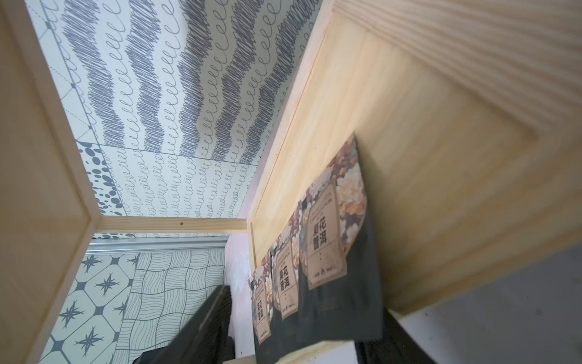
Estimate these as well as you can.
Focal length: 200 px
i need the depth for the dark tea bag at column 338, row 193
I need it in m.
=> That's 0.101 m.
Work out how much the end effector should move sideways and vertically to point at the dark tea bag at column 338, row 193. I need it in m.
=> Needs 0.024 m right and 0.036 m up to point at the dark tea bag at column 338, row 193.
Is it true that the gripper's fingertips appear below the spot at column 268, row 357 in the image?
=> No.
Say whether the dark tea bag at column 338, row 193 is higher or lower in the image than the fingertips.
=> The dark tea bag at column 338, row 193 is higher in the image.
